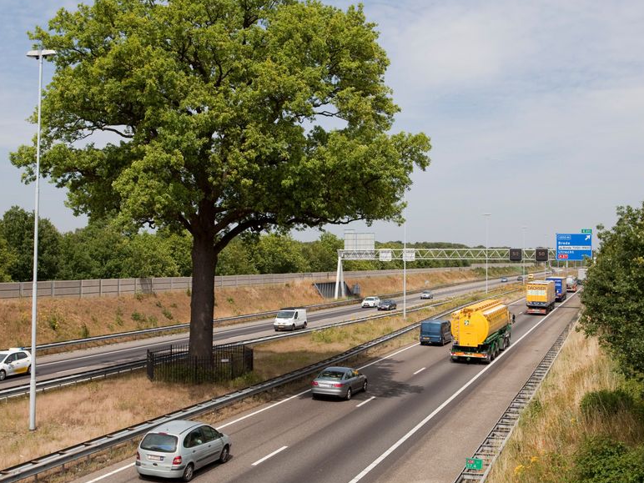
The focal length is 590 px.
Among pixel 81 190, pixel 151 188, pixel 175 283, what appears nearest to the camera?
pixel 151 188

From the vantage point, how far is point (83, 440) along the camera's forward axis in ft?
64.1

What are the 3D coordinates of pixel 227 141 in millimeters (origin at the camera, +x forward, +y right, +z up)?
(25257, -4052, 4281)

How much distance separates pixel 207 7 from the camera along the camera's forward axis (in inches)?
1037

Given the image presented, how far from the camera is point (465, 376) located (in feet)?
112

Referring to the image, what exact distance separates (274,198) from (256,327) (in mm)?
36315

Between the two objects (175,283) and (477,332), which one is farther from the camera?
(175,283)

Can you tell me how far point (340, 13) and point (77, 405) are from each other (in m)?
20.7

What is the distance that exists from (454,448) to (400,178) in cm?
1158

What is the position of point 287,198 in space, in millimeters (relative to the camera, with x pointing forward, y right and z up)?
(26229, -1540, 1888)

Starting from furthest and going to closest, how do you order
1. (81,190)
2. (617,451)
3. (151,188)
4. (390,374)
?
1. (390,374)
2. (81,190)
3. (151,188)
4. (617,451)

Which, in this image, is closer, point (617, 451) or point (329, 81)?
point (617, 451)

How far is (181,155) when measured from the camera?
75.7 feet

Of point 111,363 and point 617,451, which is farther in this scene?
point 111,363

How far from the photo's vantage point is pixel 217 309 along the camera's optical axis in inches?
2752

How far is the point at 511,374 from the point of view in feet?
115

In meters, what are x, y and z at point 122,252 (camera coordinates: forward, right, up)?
(75.75, -25.65, -1.38)

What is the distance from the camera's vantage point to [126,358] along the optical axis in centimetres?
4061

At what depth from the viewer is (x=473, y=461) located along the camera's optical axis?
16.2m

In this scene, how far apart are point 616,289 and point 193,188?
56.7ft

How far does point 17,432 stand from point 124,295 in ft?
134

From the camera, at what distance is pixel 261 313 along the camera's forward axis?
71961 mm

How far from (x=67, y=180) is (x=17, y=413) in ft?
34.2
